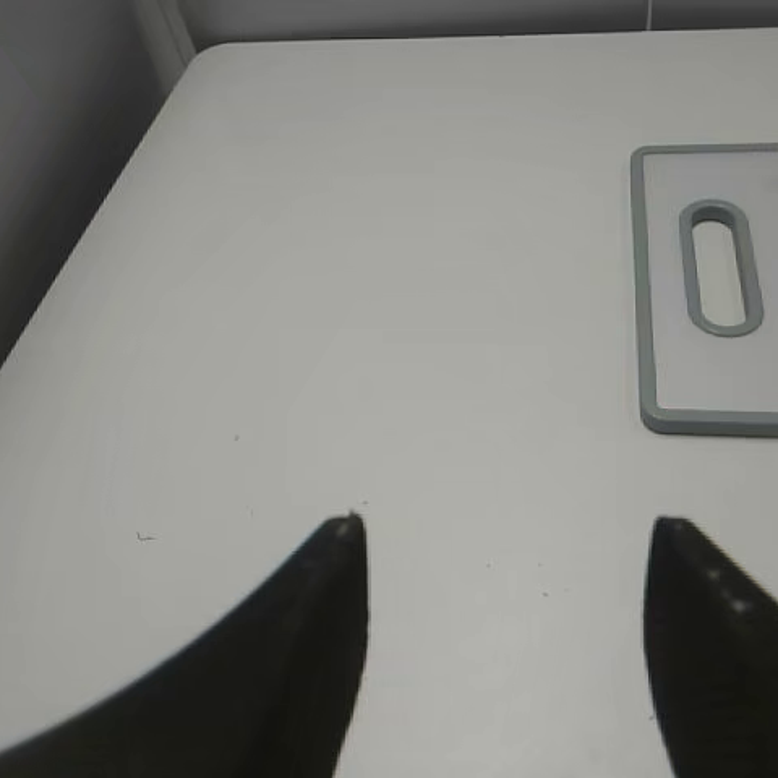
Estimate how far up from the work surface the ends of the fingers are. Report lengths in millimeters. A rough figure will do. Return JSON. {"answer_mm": 223}
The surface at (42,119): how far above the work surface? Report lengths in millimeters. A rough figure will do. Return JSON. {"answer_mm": 34}
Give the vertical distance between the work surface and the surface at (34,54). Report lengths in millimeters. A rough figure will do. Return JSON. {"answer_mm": 69}
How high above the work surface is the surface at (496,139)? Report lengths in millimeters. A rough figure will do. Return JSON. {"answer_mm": 0}
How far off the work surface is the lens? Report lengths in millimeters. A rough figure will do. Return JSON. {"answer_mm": 336}
